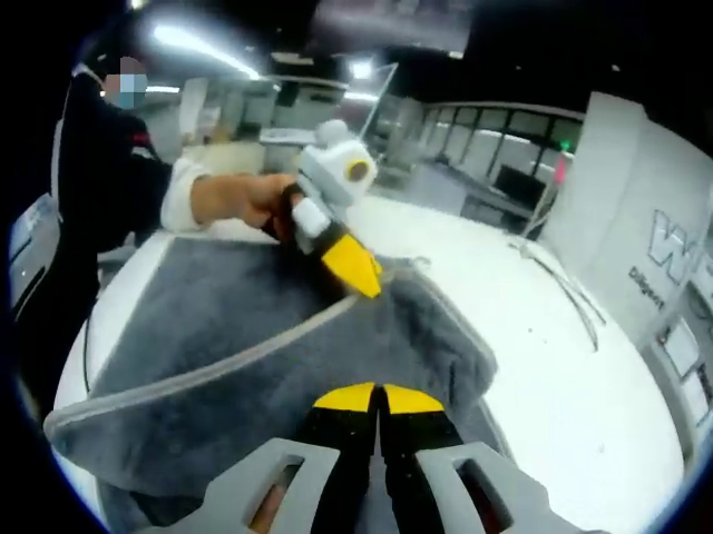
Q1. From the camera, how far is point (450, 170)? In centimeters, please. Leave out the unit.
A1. 223.9

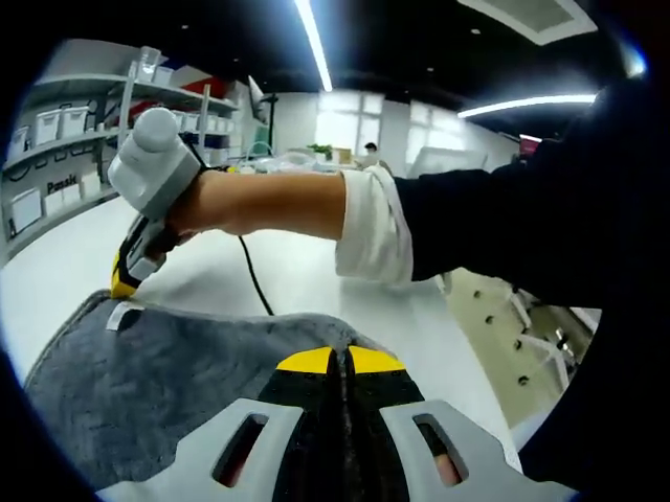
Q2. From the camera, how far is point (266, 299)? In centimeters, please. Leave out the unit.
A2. 19.3

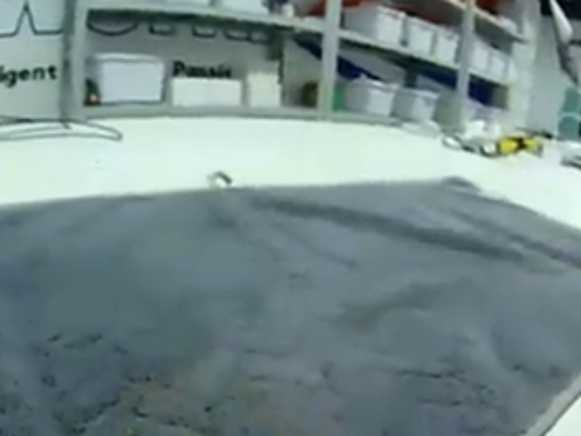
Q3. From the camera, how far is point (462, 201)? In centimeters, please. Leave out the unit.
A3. 49.5

